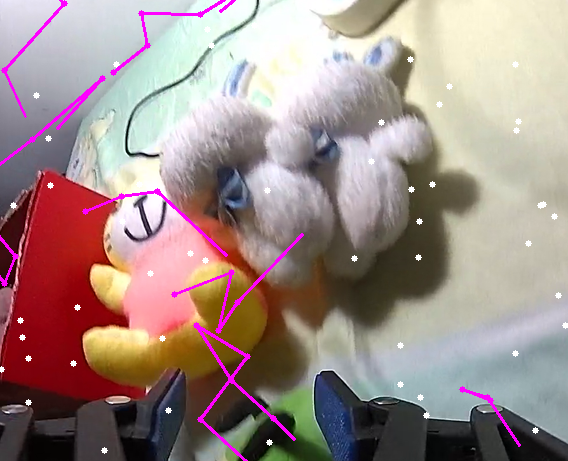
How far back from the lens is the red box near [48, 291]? It's 328 mm away.
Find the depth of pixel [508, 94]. Looks like 235 mm.
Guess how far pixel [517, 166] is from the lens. Its depth is about 217 mm.
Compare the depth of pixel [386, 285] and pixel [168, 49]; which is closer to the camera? The nearer one is pixel [386, 285].
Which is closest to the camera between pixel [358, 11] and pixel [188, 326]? Pixel [188, 326] sits closer.
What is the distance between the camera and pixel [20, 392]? The camera is 298 mm from pixel [20, 392].
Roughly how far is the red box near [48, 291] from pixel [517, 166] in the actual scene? 327 mm or so.
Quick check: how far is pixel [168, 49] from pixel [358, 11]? approx 394 mm
